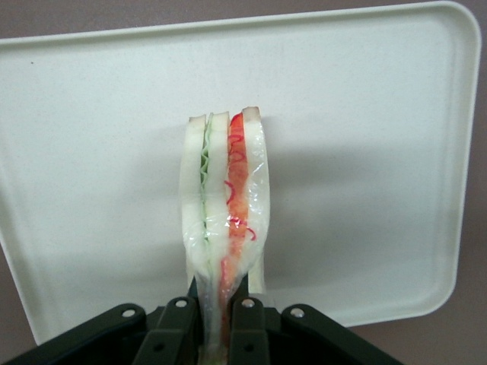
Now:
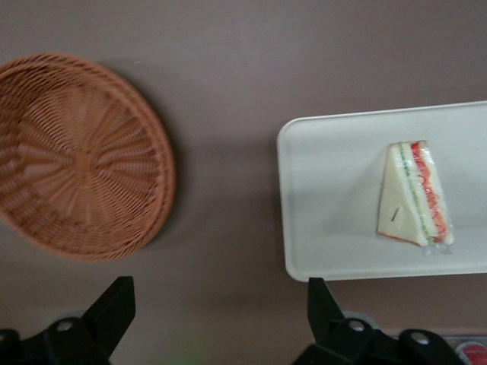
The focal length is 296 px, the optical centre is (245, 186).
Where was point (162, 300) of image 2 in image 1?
out of view
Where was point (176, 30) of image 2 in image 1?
out of view
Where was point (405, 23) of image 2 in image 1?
out of view
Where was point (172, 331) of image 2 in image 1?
out of view
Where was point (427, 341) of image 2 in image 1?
on the gripper
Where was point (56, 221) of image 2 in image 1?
out of view
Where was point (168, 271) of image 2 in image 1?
out of view
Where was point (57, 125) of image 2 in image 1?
out of view
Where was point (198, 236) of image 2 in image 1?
out of view
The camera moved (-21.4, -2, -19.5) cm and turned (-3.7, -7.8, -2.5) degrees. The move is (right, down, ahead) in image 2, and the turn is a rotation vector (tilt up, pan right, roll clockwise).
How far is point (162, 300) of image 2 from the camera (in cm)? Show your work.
Match in image 1: out of view, so can't triangulate
Depth ≈ 53.0 cm
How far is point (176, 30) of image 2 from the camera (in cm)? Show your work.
Match in image 1: out of view, so can't triangulate
Depth ≈ 38.8 cm
